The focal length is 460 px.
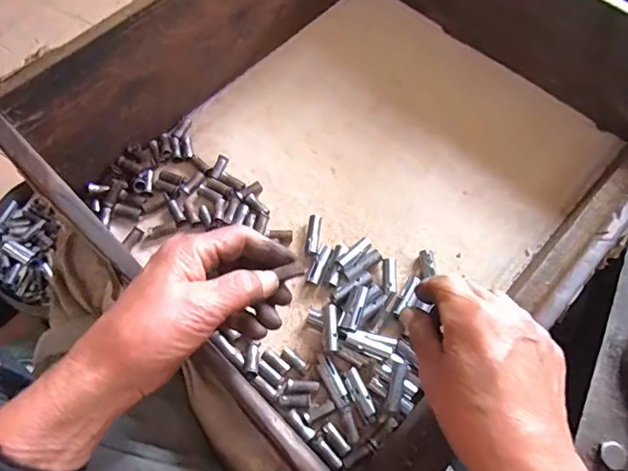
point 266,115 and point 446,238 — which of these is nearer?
point 446,238

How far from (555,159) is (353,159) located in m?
0.200

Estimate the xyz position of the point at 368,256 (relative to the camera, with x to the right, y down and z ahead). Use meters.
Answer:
(0.047, 0.019, 0.405)

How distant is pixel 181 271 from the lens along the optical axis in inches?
10.56

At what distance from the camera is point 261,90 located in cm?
49.7

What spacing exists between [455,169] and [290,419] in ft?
0.908

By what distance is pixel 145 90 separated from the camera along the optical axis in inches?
16.51

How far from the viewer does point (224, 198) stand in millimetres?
435

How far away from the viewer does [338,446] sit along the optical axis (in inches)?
13.58

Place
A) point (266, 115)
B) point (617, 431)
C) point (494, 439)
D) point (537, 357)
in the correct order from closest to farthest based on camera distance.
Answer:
point (494, 439) → point (537, 357) → point (617, 431) → point (266, 115)

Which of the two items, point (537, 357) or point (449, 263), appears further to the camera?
point (449, 263)

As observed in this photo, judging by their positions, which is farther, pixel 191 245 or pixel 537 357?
pixel 191 245

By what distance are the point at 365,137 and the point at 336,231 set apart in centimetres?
11.1

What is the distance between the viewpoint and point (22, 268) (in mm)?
635

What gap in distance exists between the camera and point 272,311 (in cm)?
30.6

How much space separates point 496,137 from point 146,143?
355 mm

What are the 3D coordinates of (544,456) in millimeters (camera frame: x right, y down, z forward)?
(110, 105, 220)

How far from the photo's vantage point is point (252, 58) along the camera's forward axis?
0.501 meters

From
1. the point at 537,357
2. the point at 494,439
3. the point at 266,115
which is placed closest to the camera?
the point at 494,439

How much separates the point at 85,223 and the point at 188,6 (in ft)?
0.696

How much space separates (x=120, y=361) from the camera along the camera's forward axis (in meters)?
0.240

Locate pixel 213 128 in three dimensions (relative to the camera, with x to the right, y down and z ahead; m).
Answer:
(-0.103, -0.110, 0.477)

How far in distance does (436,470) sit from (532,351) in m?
0.104
